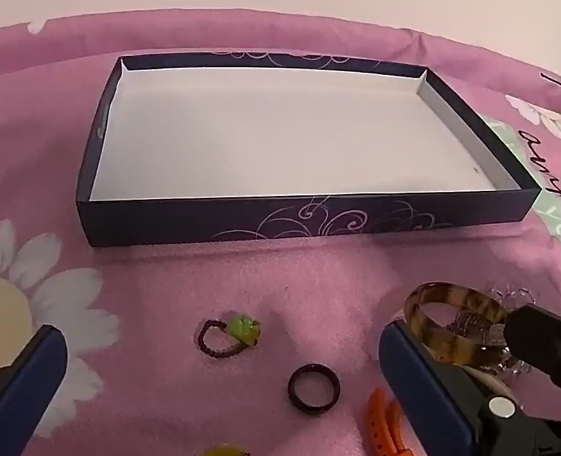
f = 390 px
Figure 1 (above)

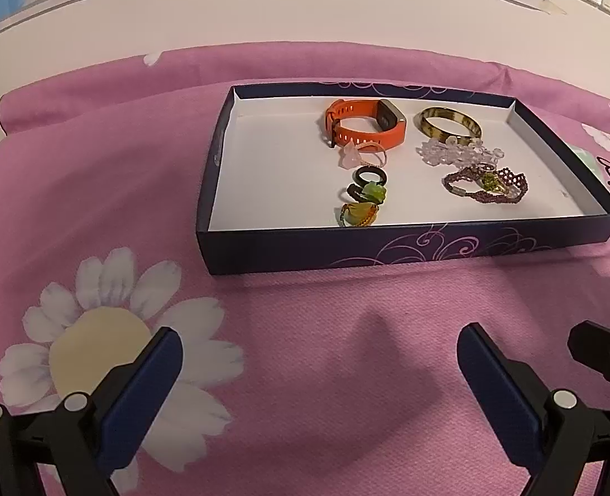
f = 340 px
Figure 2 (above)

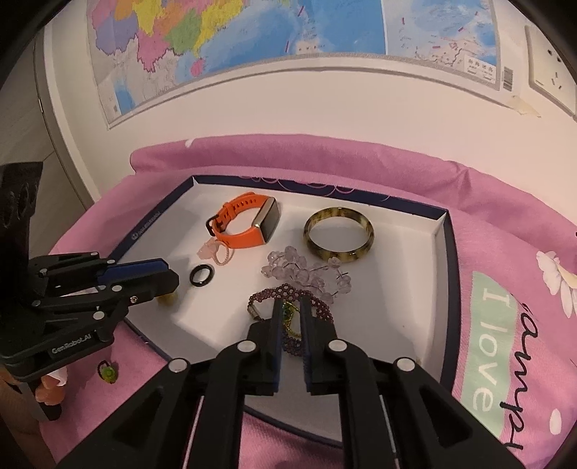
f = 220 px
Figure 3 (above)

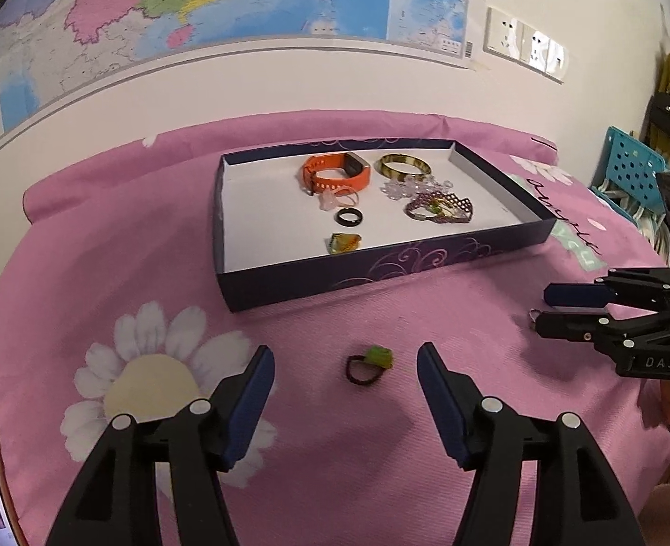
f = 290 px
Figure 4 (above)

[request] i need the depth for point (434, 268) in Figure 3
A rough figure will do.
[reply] 15cm.
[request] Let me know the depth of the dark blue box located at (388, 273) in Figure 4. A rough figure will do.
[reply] 19cm.
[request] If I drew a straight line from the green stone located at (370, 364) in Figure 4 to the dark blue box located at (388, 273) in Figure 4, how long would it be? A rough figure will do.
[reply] 7cm.
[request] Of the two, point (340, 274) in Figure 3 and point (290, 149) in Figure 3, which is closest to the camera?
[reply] Point (340, 274) in Figure 3.
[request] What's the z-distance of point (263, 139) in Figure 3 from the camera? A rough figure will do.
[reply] 29cm.
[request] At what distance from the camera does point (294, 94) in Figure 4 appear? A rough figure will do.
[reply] 34cm.
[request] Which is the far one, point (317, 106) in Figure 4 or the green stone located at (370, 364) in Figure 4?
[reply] Point (317, 106) in Figure 4.
